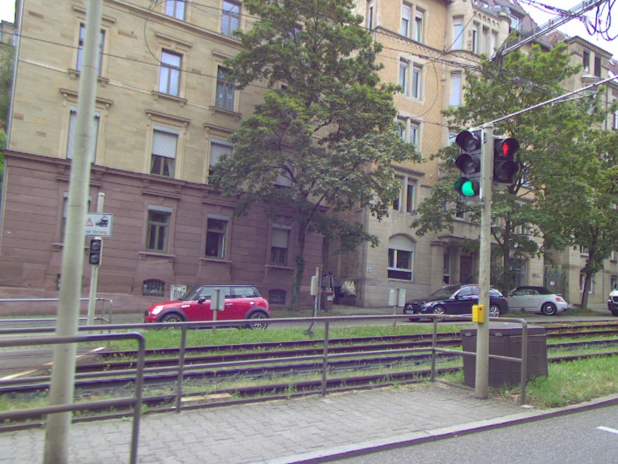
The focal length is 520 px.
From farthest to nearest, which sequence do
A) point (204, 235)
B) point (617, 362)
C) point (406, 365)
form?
point (204, 235), point (406, 365), point (617, 362)

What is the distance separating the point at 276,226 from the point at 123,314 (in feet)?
29.2

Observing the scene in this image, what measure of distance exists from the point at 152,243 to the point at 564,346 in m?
21.2

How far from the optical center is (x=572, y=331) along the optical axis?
1486cm

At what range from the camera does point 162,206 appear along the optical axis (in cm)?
2275

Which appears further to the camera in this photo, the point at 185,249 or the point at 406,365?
the point at 185,249

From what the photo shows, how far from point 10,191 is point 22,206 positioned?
641 mm

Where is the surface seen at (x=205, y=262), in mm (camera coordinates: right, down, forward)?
(-4691, 1315, 23496)

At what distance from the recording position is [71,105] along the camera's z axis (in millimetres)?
3713

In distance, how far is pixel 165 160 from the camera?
92.3ft

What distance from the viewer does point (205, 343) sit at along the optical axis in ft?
36.1

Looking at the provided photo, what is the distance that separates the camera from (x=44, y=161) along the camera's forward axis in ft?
67.0

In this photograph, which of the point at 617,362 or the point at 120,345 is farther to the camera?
the point at 120,345

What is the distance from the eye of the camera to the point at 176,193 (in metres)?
23.0

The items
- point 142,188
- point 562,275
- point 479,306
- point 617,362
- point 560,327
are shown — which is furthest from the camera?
point 562,275

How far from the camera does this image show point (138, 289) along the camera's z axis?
21.8 m

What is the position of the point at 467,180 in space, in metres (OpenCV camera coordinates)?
(1.85, -0.58, 6.17)

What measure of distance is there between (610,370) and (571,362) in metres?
1.27

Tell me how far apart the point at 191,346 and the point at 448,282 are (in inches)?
935

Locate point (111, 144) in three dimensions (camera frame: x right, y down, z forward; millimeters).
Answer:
(-8287, -3485, 21819)

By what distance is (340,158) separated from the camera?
75.0ft

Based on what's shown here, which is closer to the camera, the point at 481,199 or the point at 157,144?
the point at 481,199

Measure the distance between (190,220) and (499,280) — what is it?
15192mm
